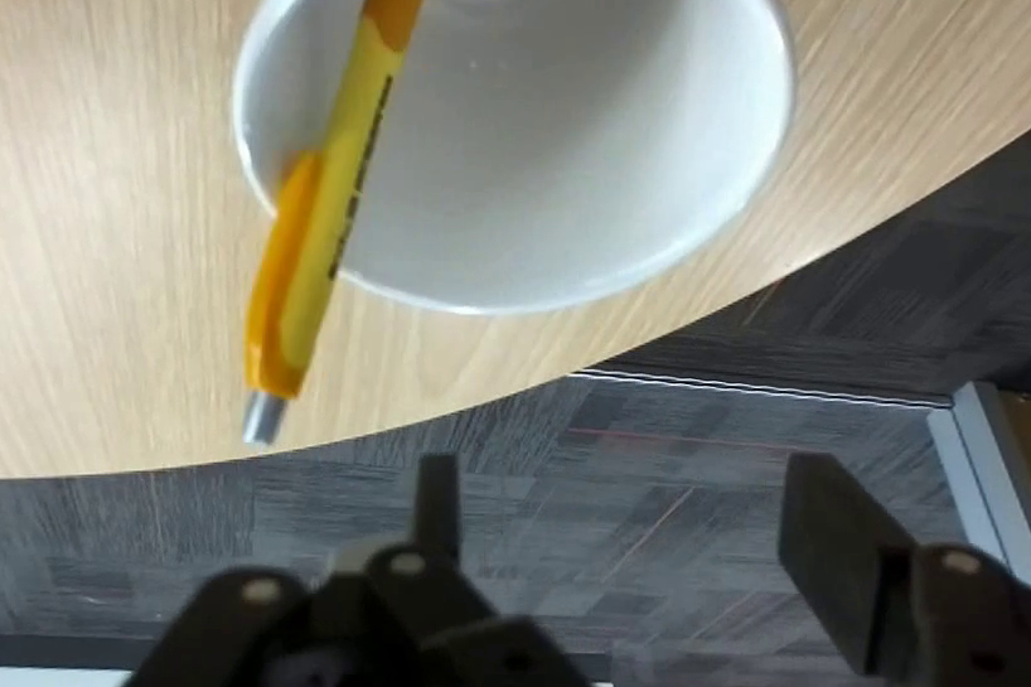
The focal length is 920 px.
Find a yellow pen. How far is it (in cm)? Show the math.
Position in the image: (349, 163)
Endpoints: (286, 177), (358, 200)
Size in the image = sqrt((358 - 286)^2 + (200 - 177)^2) = 76 px
Real size ≈ 1.3 cm
Depth = focal length * real size / size in the image = 920 * 1.3 / 76 = 15.7 cm
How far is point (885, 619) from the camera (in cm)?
13.0
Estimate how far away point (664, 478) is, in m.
2.006
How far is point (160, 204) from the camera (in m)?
0.293
